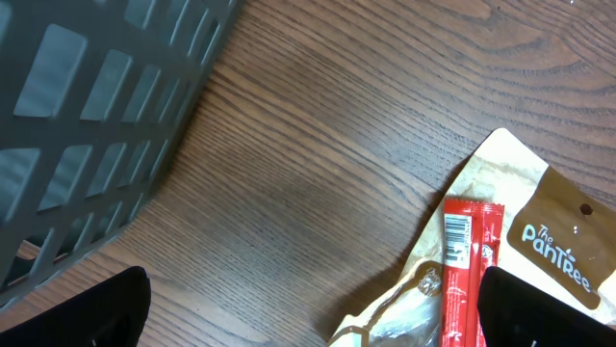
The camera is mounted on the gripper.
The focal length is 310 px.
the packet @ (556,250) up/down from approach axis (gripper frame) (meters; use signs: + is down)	0.06
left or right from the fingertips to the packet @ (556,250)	right
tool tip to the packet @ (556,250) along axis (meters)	0.09
